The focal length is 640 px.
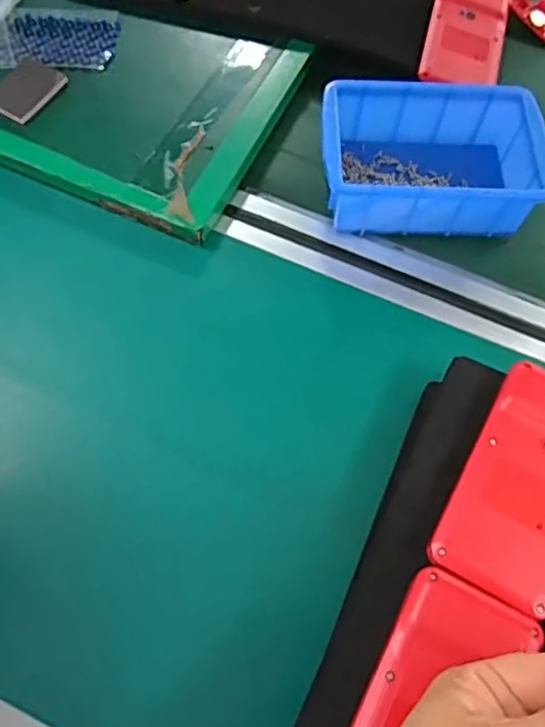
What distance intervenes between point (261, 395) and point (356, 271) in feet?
0.355

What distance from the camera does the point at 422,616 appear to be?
0.292 m

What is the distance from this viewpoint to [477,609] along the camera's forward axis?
0.293 metres

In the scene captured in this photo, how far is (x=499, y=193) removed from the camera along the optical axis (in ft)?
1.318

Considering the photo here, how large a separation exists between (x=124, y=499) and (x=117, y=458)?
26 millimetres

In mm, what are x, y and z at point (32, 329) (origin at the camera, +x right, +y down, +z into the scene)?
(-159, -23, 430)

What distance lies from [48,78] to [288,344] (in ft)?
0.875

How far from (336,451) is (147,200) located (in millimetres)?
208

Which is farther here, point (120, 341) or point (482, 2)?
point (482, 2)

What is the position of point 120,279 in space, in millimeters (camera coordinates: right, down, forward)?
(-102, -56, 434)

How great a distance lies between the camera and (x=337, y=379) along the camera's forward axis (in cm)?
40.1

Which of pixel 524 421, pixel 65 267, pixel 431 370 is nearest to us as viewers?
pixel 524 421

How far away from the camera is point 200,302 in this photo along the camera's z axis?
0.427 meters

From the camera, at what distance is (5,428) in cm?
40.3

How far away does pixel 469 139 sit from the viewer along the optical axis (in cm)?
47.3

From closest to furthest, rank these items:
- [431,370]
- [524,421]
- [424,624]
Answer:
1. [424,624]
2. [524,421]
3. [431,370]

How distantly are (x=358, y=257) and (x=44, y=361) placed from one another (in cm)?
22.1

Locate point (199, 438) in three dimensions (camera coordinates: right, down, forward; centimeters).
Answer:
(-4.6, 4.7, 40.6)

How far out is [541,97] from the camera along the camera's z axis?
20.21 inches

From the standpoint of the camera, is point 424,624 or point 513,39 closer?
point 424,624

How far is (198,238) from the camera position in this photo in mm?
428

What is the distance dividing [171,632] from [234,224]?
0.263 meters

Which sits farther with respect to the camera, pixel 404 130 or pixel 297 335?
pixel 404 130
